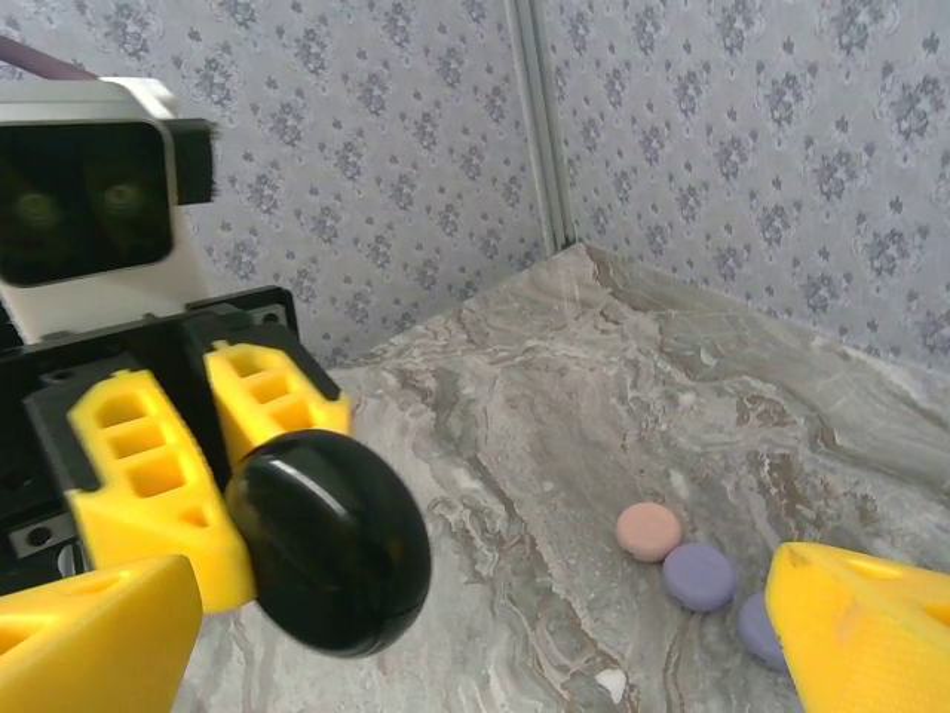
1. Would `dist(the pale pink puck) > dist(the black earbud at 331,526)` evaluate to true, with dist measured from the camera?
yes
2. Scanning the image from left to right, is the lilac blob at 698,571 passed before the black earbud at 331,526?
no
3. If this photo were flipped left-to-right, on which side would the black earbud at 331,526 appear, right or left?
right
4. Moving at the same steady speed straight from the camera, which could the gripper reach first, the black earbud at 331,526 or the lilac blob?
the black earbud
